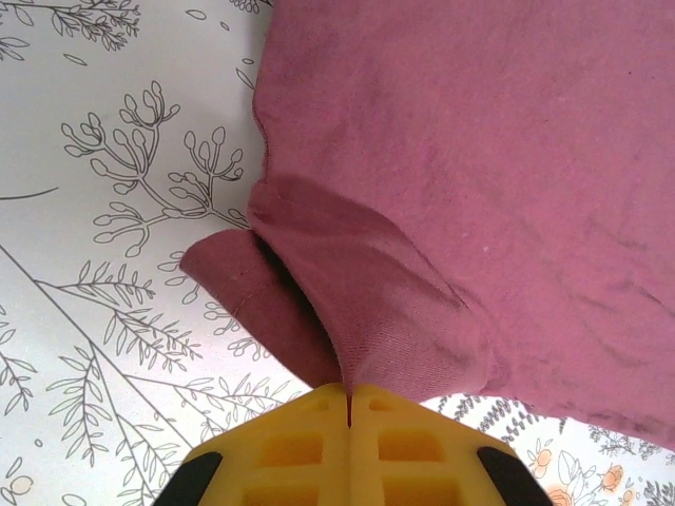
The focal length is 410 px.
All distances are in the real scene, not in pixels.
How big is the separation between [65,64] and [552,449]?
0.286 meters

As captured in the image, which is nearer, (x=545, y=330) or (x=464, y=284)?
(x=464, y=284)

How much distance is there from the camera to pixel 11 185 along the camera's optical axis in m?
0.117

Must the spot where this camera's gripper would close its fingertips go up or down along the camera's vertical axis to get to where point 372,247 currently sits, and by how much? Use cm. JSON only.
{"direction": "up", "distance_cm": 3.7}

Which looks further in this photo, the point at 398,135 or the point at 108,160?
the point at 398,135

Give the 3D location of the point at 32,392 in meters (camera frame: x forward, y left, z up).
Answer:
(0.126, 0.096, -0.043)

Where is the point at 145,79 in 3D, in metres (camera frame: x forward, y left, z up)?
(0.127, 0.061, 0.054)

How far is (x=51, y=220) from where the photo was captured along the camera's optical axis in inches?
4.80

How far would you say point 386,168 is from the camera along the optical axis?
6.33 inches

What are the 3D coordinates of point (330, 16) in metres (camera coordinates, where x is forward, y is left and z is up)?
(0.146, 0.004, 0.085)

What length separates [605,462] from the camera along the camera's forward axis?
25.6 centimetres

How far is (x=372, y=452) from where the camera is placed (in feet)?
0.211

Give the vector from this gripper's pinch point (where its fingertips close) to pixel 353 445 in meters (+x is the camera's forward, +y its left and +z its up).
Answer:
(-0.028, 0.000, 0.003)

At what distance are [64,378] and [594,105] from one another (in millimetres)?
258

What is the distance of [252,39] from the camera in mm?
139

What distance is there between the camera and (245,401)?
154 millimetres

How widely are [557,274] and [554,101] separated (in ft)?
0.280

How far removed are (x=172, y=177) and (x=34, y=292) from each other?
5.4cm

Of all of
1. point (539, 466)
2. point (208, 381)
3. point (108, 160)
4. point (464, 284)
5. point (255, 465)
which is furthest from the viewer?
point (539, 466)

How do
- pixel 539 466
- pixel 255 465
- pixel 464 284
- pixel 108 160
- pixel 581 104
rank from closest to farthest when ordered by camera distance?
pixel 255 465 → pixel 108 160 → pixel 464 284 → pixel 581 104 → pixel 539 466

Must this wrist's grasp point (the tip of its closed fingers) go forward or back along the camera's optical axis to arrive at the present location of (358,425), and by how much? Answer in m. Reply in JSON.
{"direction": "back", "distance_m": 0.022}

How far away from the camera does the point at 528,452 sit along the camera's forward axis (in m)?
0.225

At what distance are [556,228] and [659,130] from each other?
3.79 inches

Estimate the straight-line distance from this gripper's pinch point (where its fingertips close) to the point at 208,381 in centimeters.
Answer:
7.4

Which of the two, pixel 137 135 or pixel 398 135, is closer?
pixel 137 135

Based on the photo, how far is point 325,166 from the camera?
0.151 metres

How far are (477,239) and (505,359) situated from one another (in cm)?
6.4
